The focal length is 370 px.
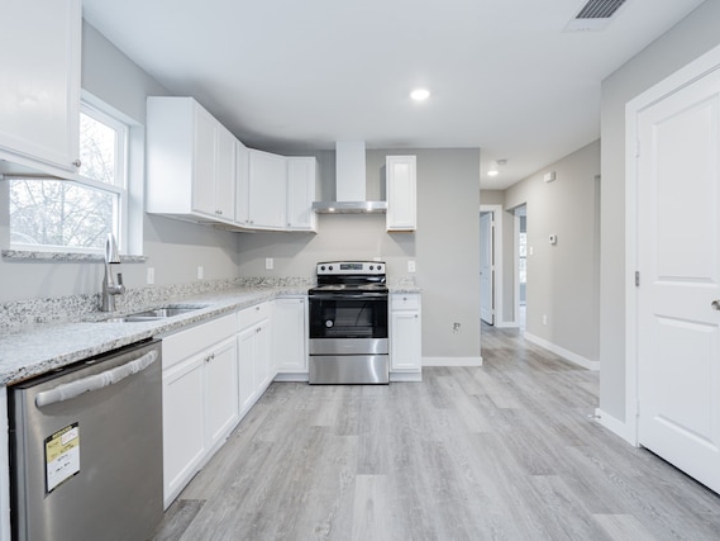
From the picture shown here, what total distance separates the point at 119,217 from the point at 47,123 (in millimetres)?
1074

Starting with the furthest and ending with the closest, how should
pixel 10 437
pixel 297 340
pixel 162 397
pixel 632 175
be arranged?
pixel 297 340, pixel 632 175, pixel 162 397, pixel 10 437

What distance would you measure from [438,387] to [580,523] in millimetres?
1816

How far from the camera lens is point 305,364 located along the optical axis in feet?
11.6

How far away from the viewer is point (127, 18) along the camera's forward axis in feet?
6.44

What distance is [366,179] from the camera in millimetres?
4027

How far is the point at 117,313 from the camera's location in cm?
197

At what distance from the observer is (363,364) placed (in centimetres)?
347

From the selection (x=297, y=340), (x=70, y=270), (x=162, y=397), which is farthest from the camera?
(x=297, y=340)

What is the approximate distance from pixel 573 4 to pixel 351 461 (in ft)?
8.90

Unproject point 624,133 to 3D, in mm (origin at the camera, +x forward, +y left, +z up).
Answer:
(2362, -1734, 894)

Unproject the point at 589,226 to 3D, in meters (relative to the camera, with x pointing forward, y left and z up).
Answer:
(3.90, -2.47, 0.48)

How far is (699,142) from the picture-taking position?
1.82m

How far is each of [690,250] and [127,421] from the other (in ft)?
8.80

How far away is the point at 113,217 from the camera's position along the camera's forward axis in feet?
7.70

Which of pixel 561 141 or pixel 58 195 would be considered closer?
pixel 58 195

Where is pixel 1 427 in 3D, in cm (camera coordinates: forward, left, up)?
(92, 89, -39)

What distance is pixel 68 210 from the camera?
6.50ft

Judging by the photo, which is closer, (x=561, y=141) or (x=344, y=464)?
(x=344, y=464)

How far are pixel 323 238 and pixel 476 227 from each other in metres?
1.71

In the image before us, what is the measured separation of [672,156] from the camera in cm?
197

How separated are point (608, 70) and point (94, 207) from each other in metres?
3.39

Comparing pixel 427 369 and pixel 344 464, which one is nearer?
pixel 344 464
